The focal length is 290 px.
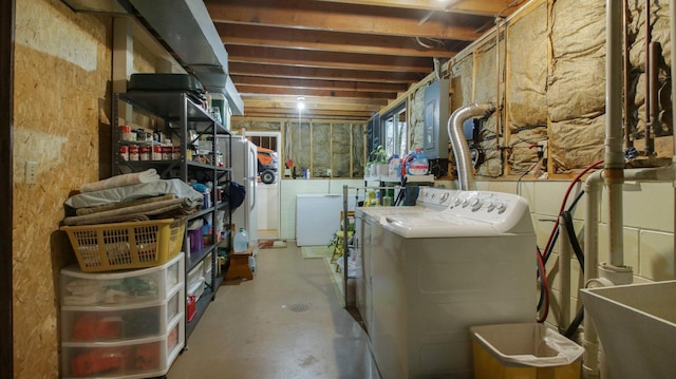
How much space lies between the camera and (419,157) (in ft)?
9.38

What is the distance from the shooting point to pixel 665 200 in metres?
1.16

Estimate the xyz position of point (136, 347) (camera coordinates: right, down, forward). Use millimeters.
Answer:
(-1162, 915, 1673)

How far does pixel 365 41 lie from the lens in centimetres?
279

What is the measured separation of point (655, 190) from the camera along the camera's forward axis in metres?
1.20

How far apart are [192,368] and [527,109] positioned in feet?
9.01

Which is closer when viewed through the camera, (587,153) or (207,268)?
(587,153)

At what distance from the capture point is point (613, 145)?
1.13 m

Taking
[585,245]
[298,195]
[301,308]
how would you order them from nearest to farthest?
[585,245]
[301,308]
[298,195]

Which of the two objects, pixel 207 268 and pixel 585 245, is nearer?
pixel 585 245

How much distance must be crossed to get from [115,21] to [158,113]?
77 centimetres

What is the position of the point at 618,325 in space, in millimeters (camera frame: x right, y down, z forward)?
(703, 341, 726)

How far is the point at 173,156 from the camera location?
2139 millimetres

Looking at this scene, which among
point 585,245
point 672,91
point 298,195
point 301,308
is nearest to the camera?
point 672,91

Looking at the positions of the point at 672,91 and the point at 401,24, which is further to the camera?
the point at 401,24

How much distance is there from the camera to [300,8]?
2.29m

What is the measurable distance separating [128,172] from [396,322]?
211cm

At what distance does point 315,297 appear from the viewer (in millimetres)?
2986

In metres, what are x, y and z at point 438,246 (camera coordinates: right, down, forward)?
(0.46, 0.26, 1.33)

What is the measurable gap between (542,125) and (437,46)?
1.50 m

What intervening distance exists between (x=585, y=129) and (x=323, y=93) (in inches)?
132

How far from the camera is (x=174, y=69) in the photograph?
294 cm

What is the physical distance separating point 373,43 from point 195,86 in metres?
1.67
